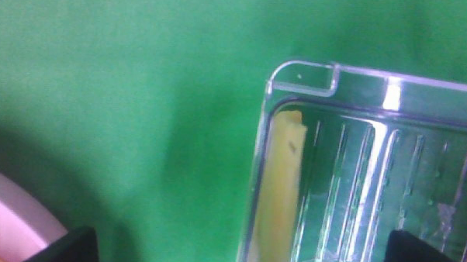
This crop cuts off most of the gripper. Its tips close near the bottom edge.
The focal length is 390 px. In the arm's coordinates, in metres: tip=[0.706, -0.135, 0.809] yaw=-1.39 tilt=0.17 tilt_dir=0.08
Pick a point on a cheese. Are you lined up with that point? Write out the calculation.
Cheese: pixel (275, 233)
Where the gripper would land: (243, 258)
Gap right in the image ≈ 0.007 m
Gap up in the image ≈ 0.015 m
Image right, in the arm's axes = (cos(yaw), sin(yaw)) = (cos(-1.39), sin(-1.39)) = (0.180, -0.984)
Image up, in the arm's axes = (-sin(yaw), cos(yaw)) = (0.984, 0.180)
Move = gap right * image right + gap up * image up = 0.007 * (0.180, -0.984) + 0.015 * (0.984, 0.180) = (0.016, -0.004) m
Goal = tip + move = (0.706, -0.135) + (0.016, -0.004) = (0.722, -0.139) m
Length of the move = sqrt(0.016^2 + (-0.004)^2) = 0.016 m
Lined up (within 0.02 m)? 0.016 < 0.02, so yes
